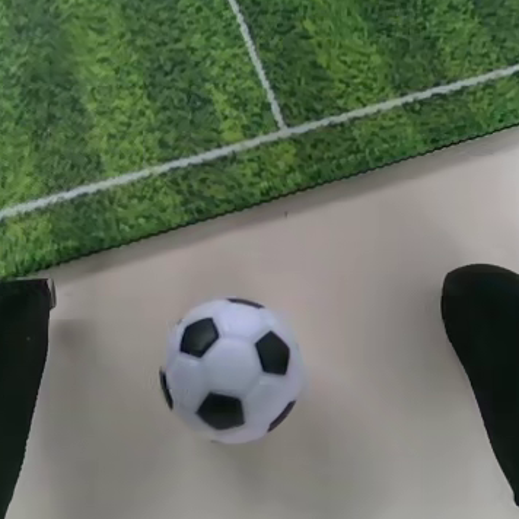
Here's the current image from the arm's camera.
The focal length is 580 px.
the soccer ball, width ~2.3 centimeters
Report the depth value at the soccer ball. ~8.7 centimeters
